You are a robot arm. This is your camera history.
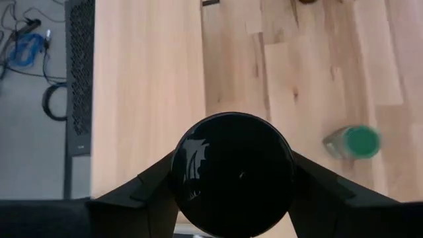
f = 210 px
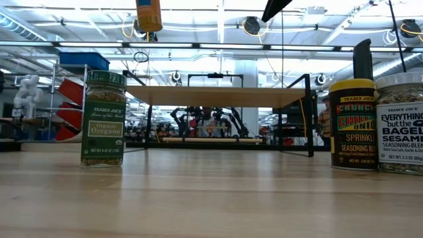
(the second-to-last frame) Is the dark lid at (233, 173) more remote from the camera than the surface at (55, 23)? No
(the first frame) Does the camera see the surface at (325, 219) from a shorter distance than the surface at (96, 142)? Yes
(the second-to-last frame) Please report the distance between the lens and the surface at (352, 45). 398 millimeters
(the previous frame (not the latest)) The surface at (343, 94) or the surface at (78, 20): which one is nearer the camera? The surface at (343, 94)
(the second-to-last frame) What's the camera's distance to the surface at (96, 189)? 331 millimeters
